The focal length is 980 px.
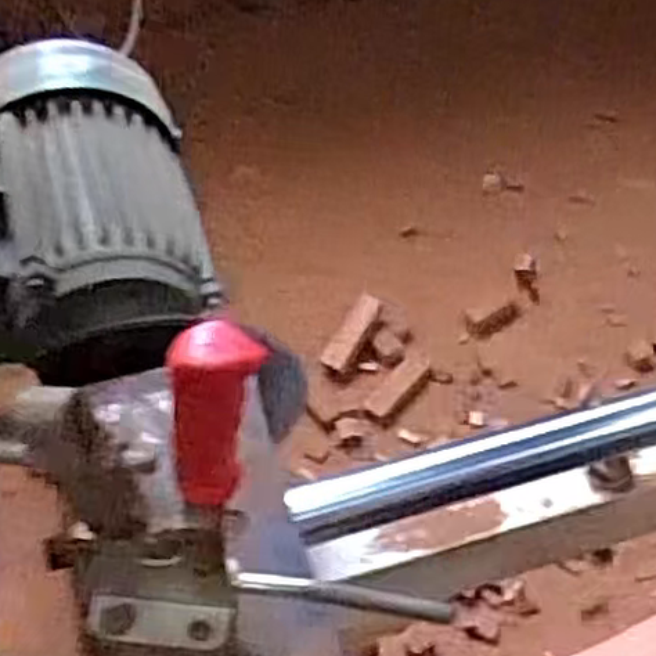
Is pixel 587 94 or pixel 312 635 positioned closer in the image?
pixel 312 635

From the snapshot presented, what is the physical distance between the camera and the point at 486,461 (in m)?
0.63

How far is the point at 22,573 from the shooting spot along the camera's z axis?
18.46 inches

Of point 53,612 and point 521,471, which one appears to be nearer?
point 53,612

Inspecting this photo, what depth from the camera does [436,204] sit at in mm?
1888

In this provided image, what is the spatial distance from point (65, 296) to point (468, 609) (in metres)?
0.84

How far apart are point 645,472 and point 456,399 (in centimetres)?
84.3

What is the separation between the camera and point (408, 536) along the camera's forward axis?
0.68 m

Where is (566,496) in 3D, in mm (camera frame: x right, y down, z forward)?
(171, 120, 697)

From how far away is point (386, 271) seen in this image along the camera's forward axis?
5.633 feet

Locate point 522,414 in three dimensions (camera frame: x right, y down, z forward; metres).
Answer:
(0.311, 0.138, 1.558)

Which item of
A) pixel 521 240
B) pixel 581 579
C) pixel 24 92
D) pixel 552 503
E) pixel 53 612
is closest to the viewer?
pixel 53 612

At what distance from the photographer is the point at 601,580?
4.470ft

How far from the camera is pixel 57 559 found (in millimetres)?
478

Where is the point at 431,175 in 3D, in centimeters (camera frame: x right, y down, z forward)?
(20.5, -30.2, 193.3)

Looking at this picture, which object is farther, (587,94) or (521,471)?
(587,94)

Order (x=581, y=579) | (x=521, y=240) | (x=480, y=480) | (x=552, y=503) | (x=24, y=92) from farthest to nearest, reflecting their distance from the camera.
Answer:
(x=521, y=240), (x=581, y=579), (x=24, y=92), (x=552, y=503), (x=480, y=480)

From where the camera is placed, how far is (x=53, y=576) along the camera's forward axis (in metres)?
0.47

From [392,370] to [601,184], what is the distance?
606 millimetres

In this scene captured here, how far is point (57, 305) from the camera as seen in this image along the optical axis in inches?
26.63

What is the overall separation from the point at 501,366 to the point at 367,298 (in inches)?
9.88

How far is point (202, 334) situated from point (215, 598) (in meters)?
0.24

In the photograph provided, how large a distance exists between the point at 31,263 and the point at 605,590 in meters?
1.00
